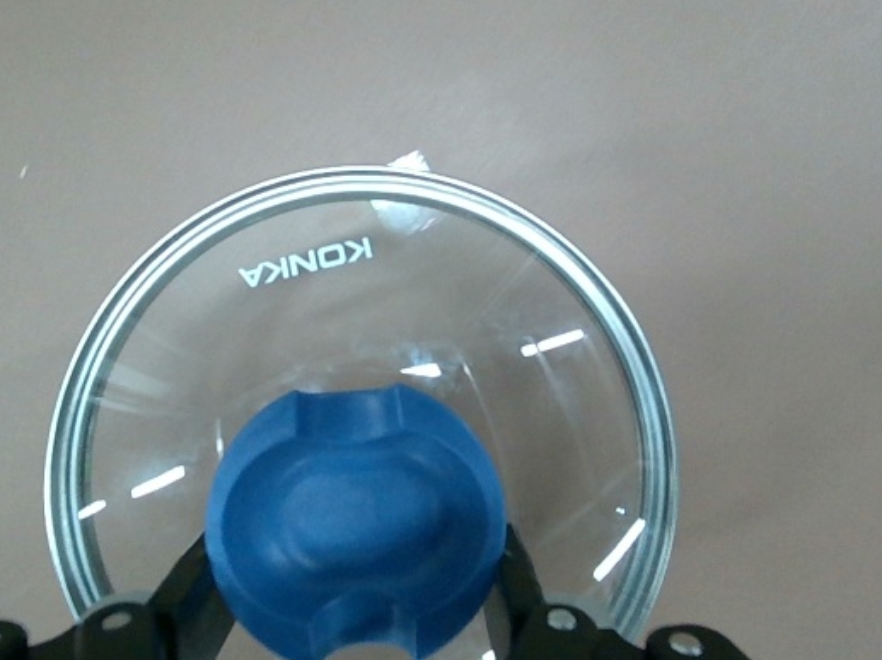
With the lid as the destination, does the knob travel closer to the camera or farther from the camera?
farther
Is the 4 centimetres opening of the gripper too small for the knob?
yes
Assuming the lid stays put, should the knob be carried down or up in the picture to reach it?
up
